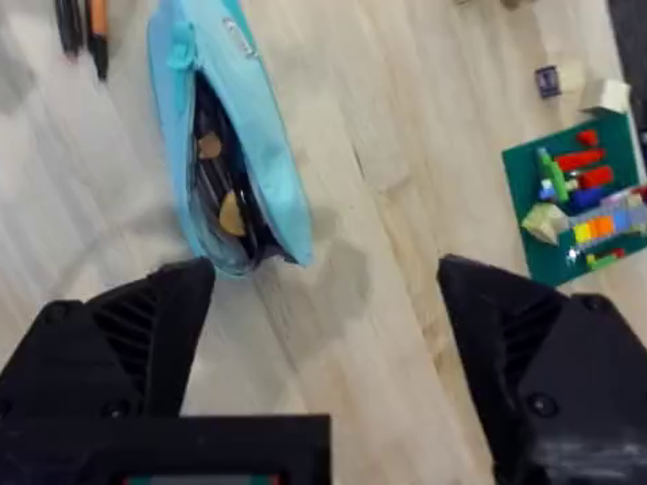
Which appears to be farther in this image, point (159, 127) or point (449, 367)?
point (449, 367)

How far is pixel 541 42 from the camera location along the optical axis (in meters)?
0.498

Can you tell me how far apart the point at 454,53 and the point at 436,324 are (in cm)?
26.9

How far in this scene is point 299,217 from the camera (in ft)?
1.250

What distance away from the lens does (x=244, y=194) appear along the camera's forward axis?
404 mm

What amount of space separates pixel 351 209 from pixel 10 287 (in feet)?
0.970

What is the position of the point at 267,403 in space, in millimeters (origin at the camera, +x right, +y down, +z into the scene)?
(-53, 152, 468)

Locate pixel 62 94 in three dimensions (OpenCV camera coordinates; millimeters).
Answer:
(-208, -118, 390)

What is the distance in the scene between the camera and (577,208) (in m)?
0.508

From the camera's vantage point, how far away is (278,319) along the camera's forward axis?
461 millimetres

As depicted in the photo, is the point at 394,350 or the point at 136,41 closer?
the point at 136,41

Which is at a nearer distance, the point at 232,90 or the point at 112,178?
the point at 232,90

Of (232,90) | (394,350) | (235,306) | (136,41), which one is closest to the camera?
(232,90)

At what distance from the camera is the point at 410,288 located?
493 mm

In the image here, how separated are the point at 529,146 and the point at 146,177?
0.376m

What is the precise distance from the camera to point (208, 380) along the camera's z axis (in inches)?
17.73

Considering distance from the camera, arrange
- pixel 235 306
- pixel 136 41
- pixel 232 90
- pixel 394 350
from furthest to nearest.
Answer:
1. pixel 394 350
2. pixel 235 306
3. pixel 136 41
4. pixel 232 90

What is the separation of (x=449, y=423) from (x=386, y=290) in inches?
6.54

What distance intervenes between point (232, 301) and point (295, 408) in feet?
0.407

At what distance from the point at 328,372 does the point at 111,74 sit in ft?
1.075

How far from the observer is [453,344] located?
0.514m

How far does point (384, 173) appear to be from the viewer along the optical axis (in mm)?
471

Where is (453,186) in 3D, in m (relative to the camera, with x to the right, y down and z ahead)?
(0.130, -0.056, 0.492)
